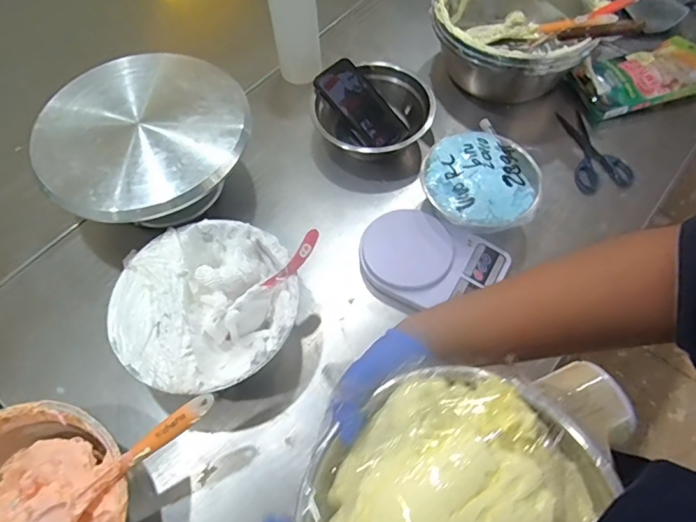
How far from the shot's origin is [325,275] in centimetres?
70.5

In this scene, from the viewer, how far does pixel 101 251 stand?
699 millimetres

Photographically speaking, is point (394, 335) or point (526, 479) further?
point (394, 335)

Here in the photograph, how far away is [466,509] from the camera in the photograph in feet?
0.888

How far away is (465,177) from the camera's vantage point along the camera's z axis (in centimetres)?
67.8

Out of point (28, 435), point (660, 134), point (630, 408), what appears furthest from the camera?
point (660, 134)

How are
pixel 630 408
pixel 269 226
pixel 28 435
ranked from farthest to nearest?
pixel 269 226 > pixel 28 435 > pixel 630 408

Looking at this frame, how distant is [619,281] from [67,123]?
2.187 feet

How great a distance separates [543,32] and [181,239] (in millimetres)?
667

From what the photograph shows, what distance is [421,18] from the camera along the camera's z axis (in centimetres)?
89.3

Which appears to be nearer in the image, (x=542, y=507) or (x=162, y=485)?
(x=542, y=507)

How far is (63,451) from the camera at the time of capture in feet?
1.721

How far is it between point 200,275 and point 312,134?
329mm

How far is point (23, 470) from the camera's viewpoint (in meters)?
0.559

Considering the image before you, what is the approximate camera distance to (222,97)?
0.689m

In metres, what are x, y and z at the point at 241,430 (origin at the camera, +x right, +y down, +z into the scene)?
(-0.132, 0.209, 0.597)

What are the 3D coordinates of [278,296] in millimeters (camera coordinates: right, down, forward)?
(-89, 45, 621)

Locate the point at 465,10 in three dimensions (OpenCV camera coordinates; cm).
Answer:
(21.5, -46.1, 89.2)

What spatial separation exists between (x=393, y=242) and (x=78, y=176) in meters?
0.428

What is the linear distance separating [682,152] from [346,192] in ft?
1.954

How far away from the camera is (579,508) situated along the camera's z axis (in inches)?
12.08

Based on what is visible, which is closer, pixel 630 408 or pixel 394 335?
pixel 394 335

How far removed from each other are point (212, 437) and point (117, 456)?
0.376 feet
